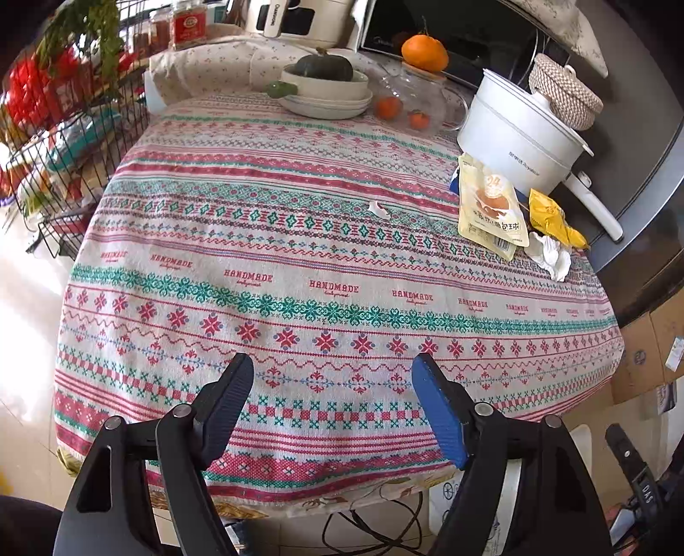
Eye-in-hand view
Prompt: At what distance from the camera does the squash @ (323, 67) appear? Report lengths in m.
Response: 0.363

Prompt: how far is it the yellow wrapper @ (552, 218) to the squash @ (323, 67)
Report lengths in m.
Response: 0.436

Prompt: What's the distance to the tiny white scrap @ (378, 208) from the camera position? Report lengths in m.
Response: 0.309

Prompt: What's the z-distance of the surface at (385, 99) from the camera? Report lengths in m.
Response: 0.423

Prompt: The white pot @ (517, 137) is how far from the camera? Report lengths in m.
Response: 0.336

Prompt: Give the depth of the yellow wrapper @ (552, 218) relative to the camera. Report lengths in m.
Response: 0.313

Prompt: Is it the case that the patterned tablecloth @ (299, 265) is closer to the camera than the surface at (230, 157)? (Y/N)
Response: Y

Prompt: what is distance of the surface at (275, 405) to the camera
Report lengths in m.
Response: 0.184

